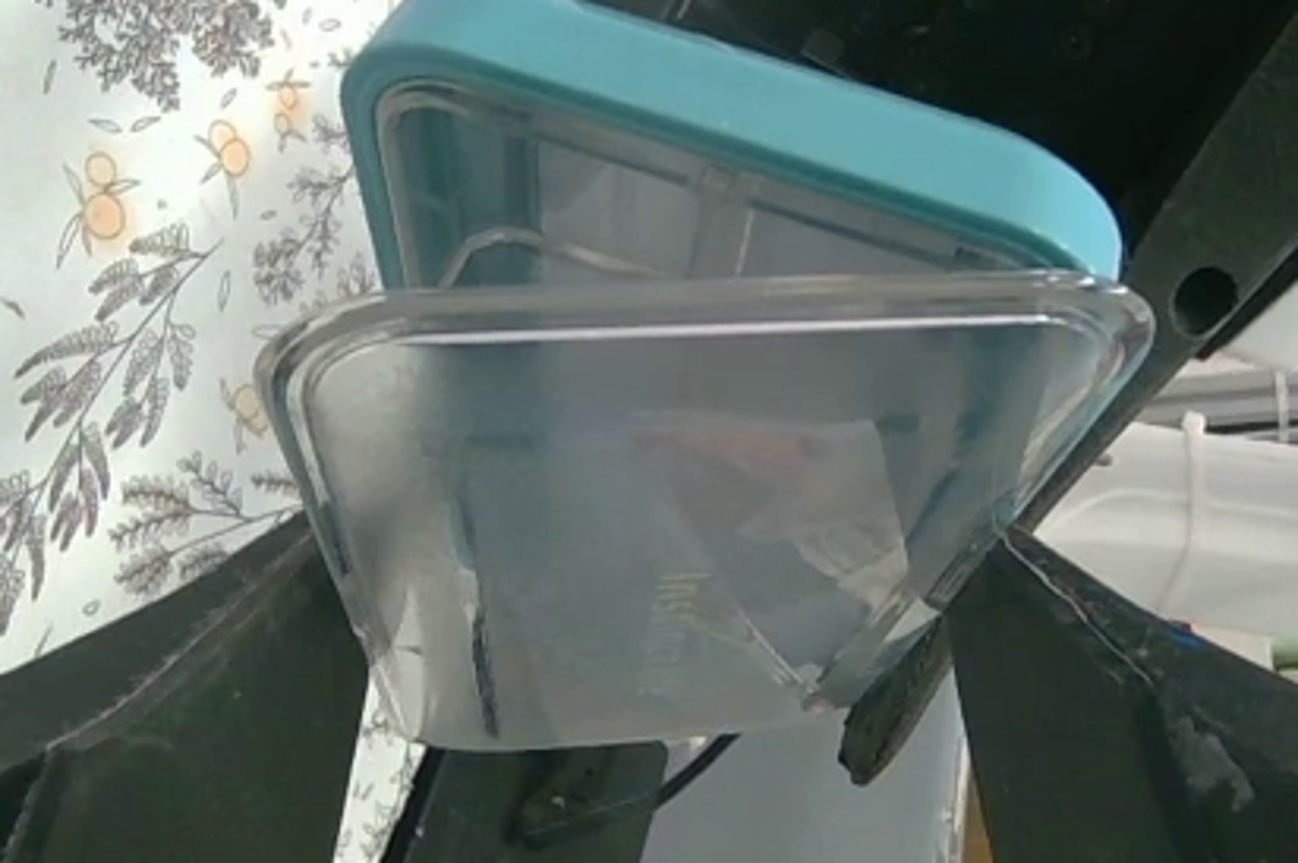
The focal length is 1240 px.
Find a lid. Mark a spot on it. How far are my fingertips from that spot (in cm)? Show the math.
Where the fingertips would meet: at (666, 532), depth ≈ 14.9 cm
Lid: at (622, 511), depth ≈ 11.4 cm
Ahead = object depth - fingertip depth = 11.4 - 14.9 = -3.5 cm
Right of the fingertips ≈ -0.4 cm
Down from the fingertips ≈ -0.6 cm
Distance = √(ahead² + right² + down²) = √((-3.5)² + (-0.4)² + (-0.6)²) = 3.6 cm
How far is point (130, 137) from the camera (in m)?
0.30
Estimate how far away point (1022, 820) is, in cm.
11.7
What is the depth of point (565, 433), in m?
0.10
